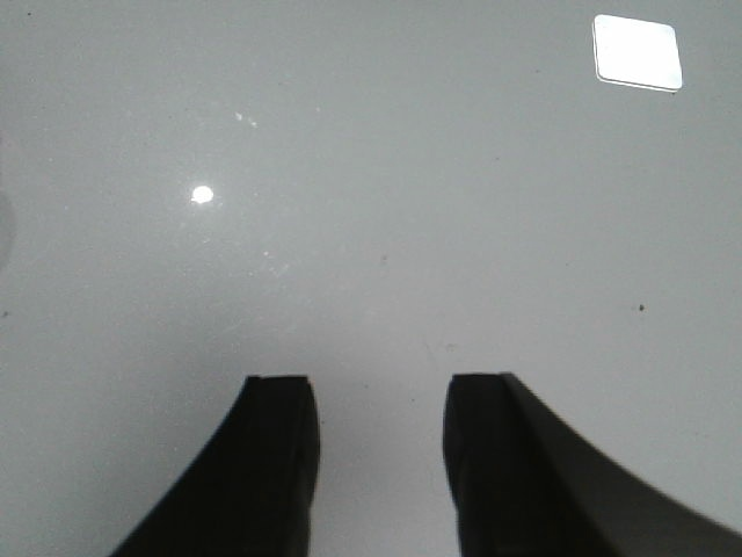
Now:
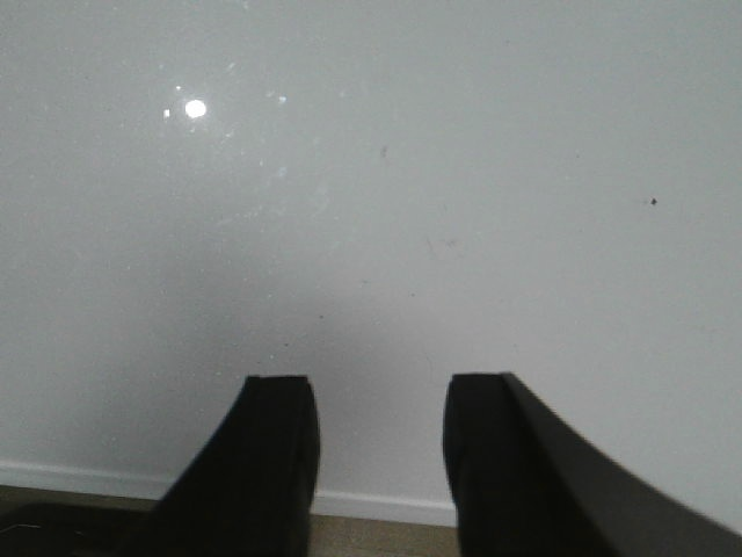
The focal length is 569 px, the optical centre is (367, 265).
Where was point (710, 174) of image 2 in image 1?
[692, 281]
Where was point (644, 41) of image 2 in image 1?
[622, 158]
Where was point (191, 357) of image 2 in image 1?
hidden
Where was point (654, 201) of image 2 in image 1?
[641, 307]
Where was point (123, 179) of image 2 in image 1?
[140, 287]
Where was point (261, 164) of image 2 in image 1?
[269, 272]
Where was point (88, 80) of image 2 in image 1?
[113, 196]
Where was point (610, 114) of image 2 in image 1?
[594, 225]
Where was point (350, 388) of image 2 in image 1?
[351, 494]
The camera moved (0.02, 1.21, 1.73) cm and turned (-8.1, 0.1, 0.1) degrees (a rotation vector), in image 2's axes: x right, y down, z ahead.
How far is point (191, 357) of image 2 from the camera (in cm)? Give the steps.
Match in image 1: hidden, so can't triangulate
Estimated depth ≈ 26.8 cm
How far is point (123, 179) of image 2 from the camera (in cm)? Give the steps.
Match in image 1: (140, 287)
Lens distortion: small
Corrected for the turn = (140, 287) rotated by (8.1, -0.1, -0.1) degrees = (138, 207)
Shift in y = 207 − 179 = 28 px
Pixels from centre = 207 − 265 = -58 px
Depth = (focal length × move down − pixels from centre × move ahead) / shift = (569 × 1.21 − (-58) × 1.73) / 28 = (688.49 − (-100.34)) / 28 = 788.83 / 28 = 28.2 cm
